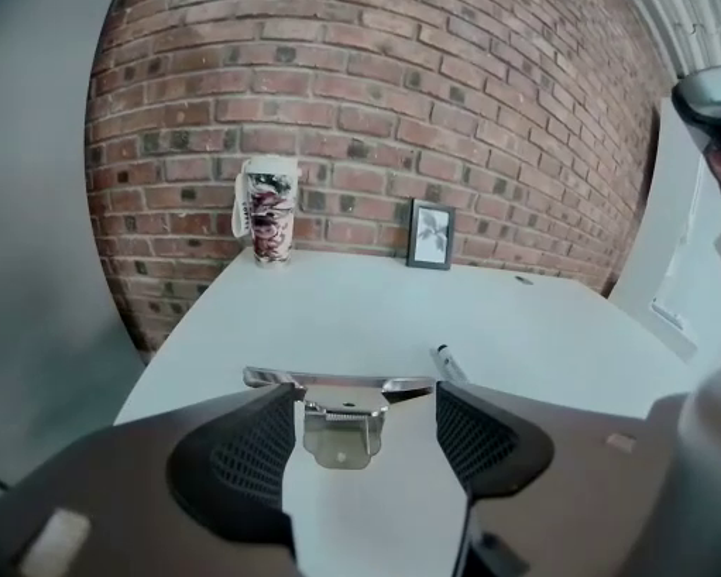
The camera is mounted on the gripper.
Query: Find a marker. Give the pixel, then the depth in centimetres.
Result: (452,360), 21 cm
